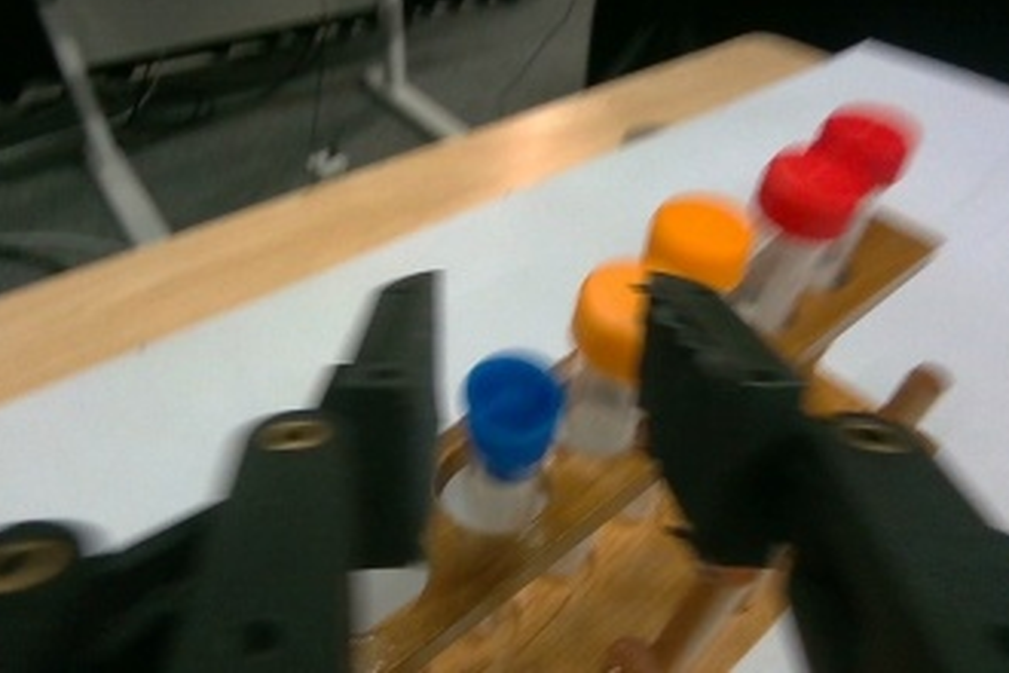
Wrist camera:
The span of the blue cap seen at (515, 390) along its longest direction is 2.0 centimetres.
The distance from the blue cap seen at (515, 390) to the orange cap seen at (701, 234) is 5.5 centimetres.
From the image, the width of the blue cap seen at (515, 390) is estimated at 1.4 centimetres.
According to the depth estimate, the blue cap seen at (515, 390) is 10.6 centimetres from the camera.
